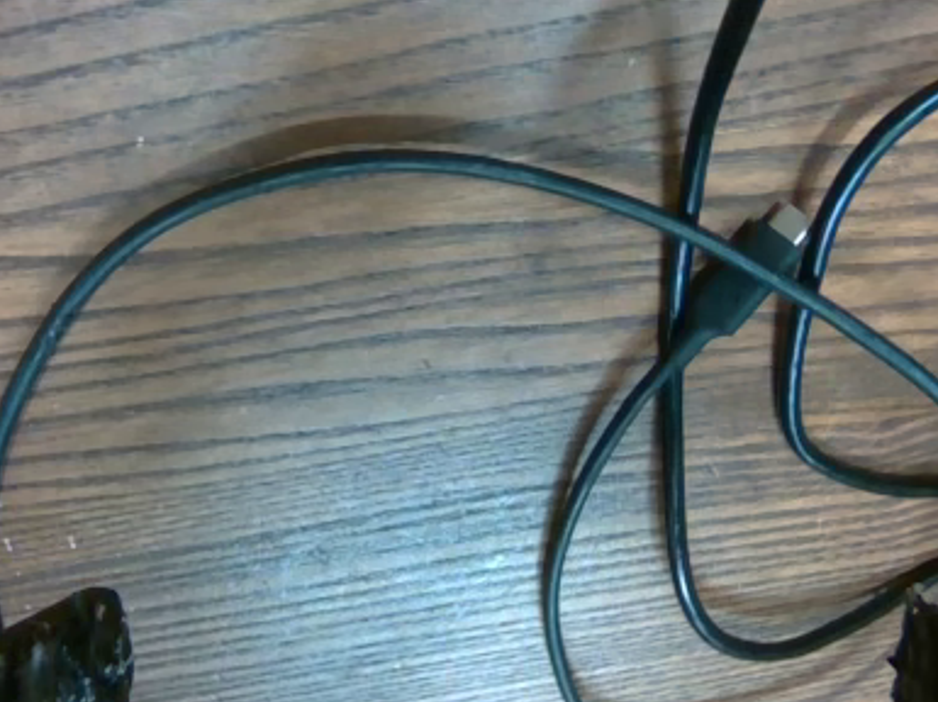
<question>How far does the arm still need to advance before the fingertips are even with the silvery-tipped plug @ (773, 230)? Spell it out.</question>
<answer>Nine centimetres.</answer>
<question>Does the silvery-tipped plug @ (773, 230) appear on the left or right relative to the tool tip?</question>
<answer>Right.</answer>
